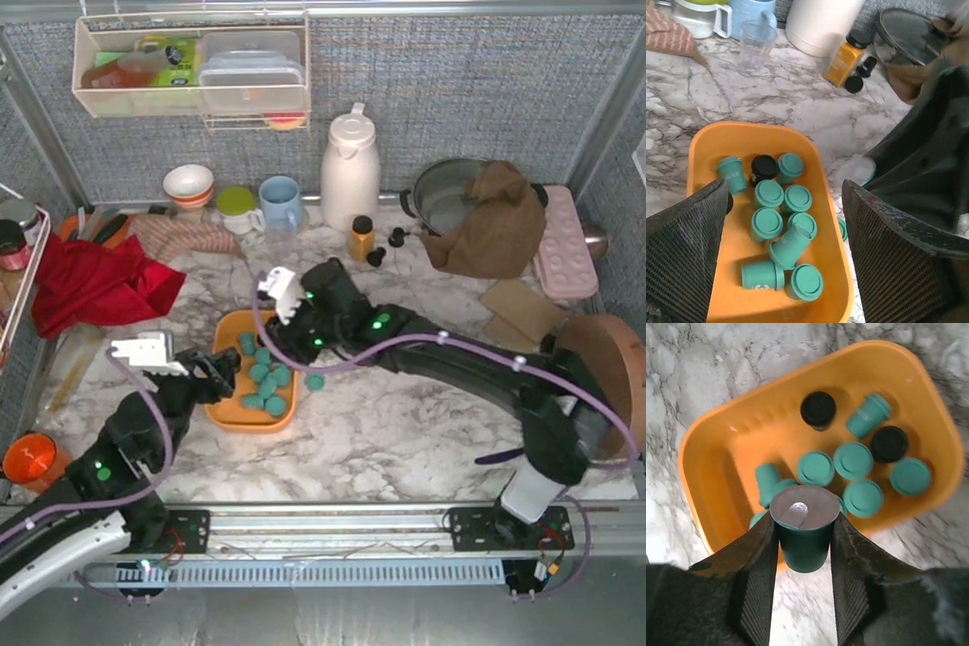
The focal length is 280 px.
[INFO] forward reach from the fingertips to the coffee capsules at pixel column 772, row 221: 6.1 centimeters
